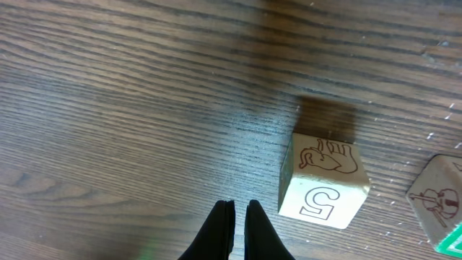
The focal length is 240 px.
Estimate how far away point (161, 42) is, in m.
0.11
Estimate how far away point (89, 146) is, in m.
0.15
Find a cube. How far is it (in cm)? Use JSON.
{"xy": [325, 184], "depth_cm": 9.1}
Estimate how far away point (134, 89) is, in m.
0.12
